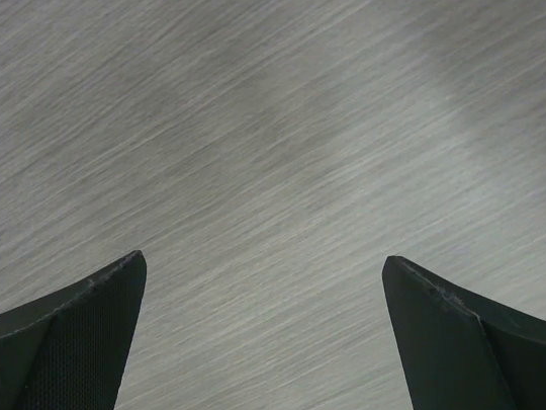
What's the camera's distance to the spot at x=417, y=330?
about 4.6 in
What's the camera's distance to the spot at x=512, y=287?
about 12.0 in
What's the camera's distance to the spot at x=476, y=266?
about 11.9 in
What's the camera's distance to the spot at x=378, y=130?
about 10.9 in
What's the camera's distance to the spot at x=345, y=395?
about 13.3 in
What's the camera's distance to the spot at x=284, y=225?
about 11.7 in
